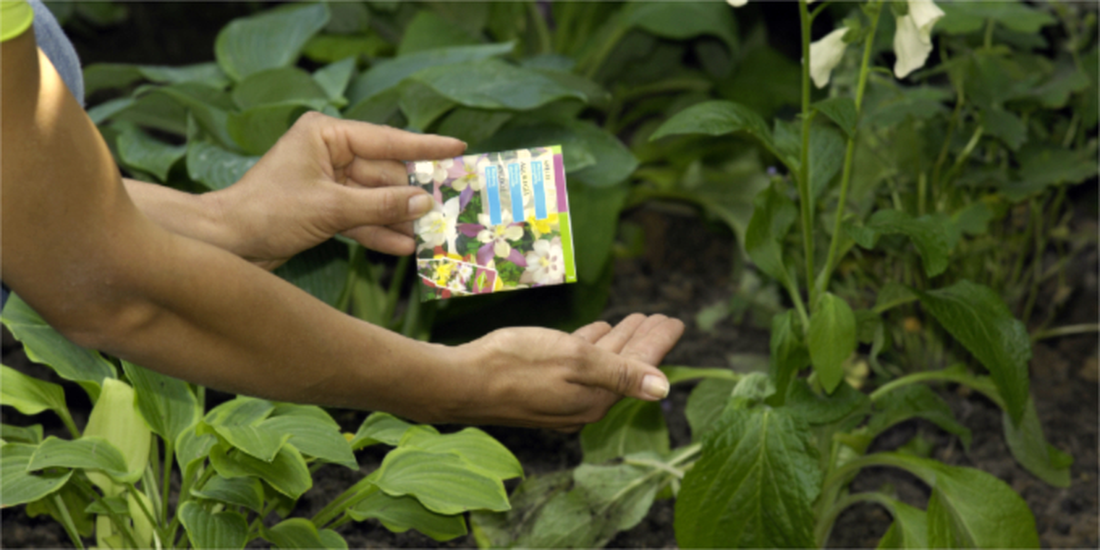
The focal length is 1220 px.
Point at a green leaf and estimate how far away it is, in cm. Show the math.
Position in the image: (416, 65)
Opposite edges: (348, 89), (511, 42)
Apparent span = √((511 − 348)² + (89 − 42)²) = 170 px
Actual span ≈ 13.7 cm
Distance from the camera = focal length × actual span / apparent span = 1220 × 13.7 / 170 = 98.3 cm
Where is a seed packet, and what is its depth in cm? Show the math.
Position in the image: (494, 224)
Opposite edges: (416, 251), (566, 196)
Apparent span = √((566 − 416)² + (251 − 196)²) = 160 px
Actual span ≈ 9.3 cm
Distance from the camera = focal length × actual span / apparent span = 1220 × 9.3 / 160 = 70.9 cm
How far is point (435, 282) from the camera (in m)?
0.710
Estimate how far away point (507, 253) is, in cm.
70.2
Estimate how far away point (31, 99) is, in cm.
50.9
